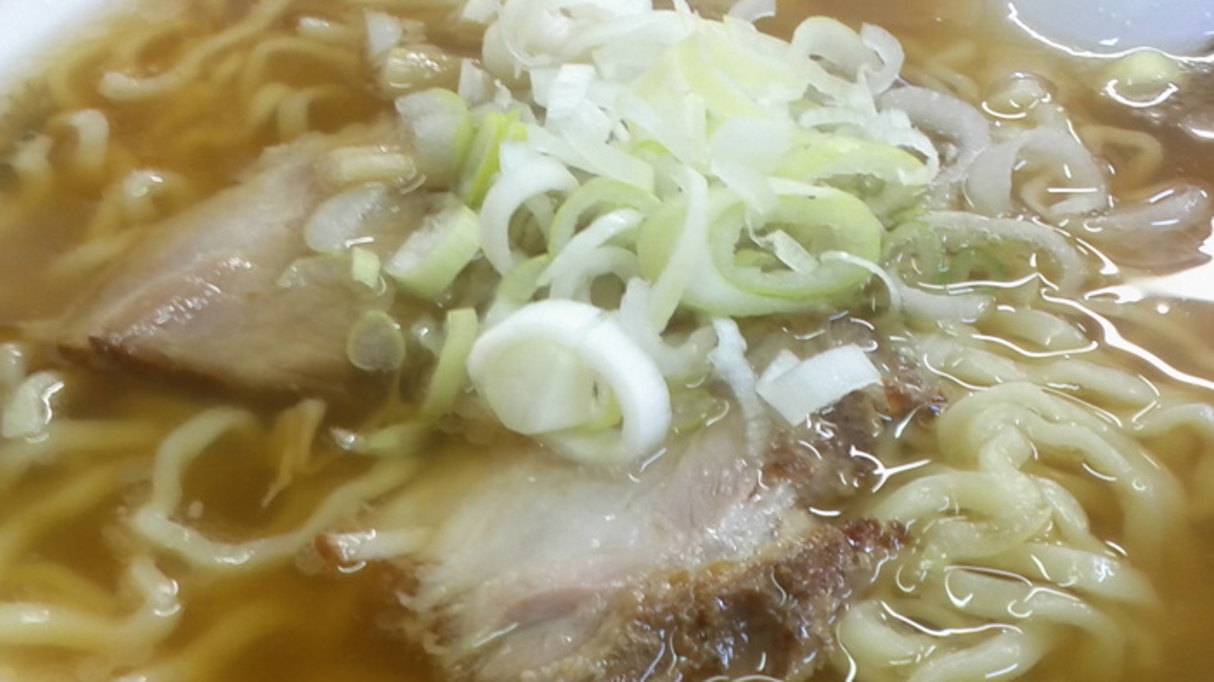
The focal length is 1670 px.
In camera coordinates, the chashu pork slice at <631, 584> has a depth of eighteen centimetres.
